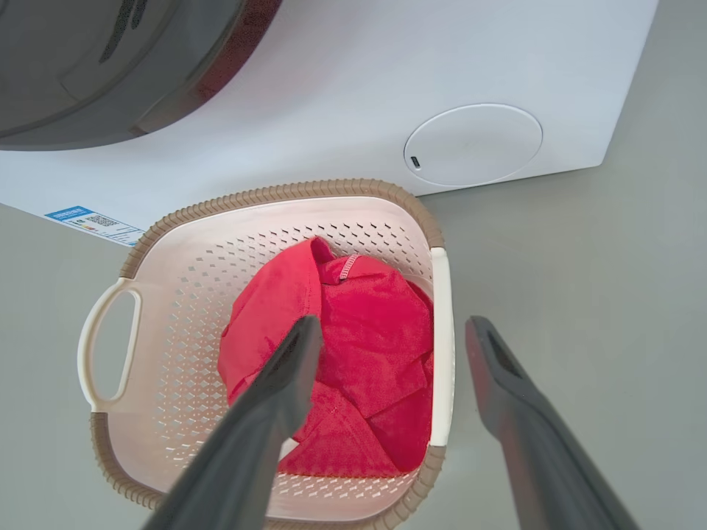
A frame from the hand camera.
Ranking the point at (448, 31) and the round service cover at (472, 143) by distance from the camera, which comes out farther? Reply in plain English.
Answer: As for the point at (448, 31) and the round service cover at (472, 143), the farther away is the round service cover at (472, 143).
Check: the point at (303, 297) nearer than 400 mm to camera? Write 1 for yes and 0 for no.
Answer: 1
Please tell me the depth of the point at (678, 115) as seen from the camera. [mm] Reply in plain English.
Answer: The distance from the camera to the point at (678, 115) is 289 mm.
camera-to-point at (208, 342) minus camera-to-point at (11, 116) (mm)? Reply in plain English.
Answer: Along the optical axis, the point at (208, 342) is offset behind the point at (11, 116) by 189 mm.
How much distance separates the camera from the point at (690, 224) (mm)? Reply in plain English.
Answer: The distance from the camera to the point at (690, 224) comes out to 272 mm.
Report the depth value at the point at (498, 229). [mm] Reply in plain English.
Answer: The distance from the camera to the point at (498, 229) comes out to 336 mm.
